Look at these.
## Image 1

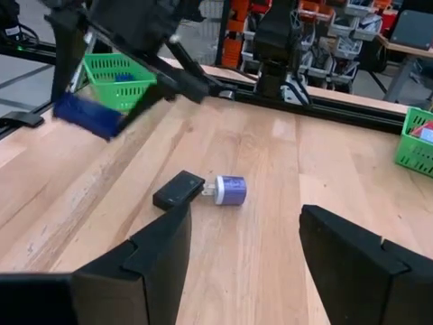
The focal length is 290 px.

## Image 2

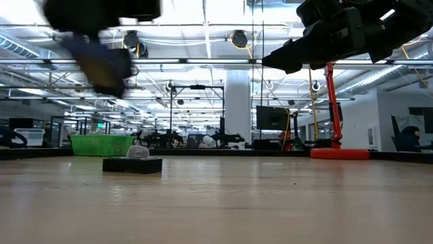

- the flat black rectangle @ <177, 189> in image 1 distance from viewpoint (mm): 346
